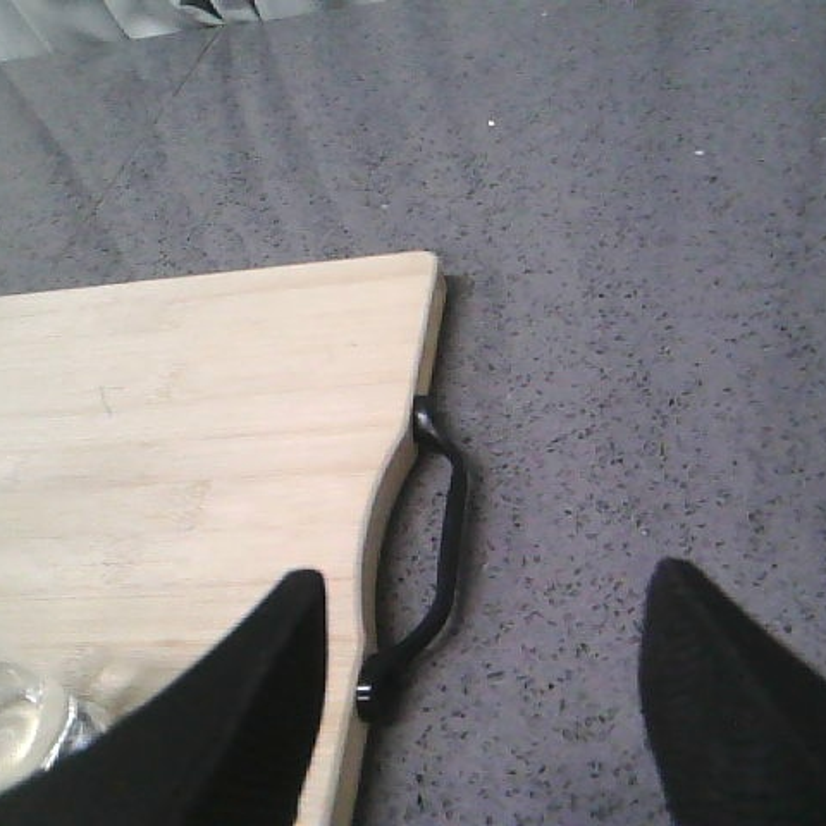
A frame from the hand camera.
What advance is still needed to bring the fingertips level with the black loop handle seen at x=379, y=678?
3.5 inches.
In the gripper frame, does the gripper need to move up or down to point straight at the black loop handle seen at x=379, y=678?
Down.
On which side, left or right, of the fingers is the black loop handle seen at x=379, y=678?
Left.
